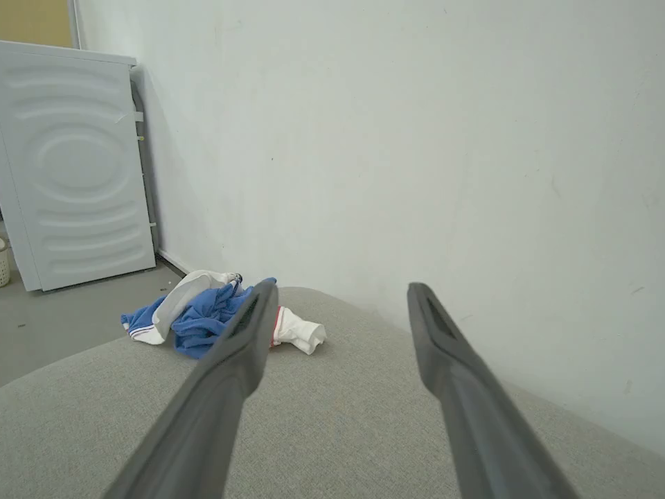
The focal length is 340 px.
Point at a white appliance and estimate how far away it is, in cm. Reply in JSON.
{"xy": [51, 91], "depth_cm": 117.9}
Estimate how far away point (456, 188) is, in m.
0.54
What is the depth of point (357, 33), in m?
0.61
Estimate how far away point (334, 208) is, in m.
0.75
